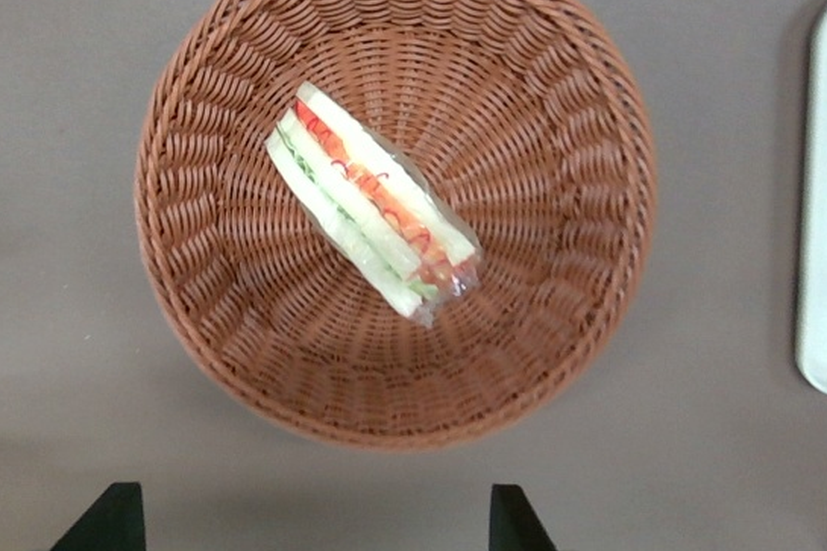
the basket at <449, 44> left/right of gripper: right
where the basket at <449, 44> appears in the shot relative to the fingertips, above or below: above
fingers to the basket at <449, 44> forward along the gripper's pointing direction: 21.0 centimetres
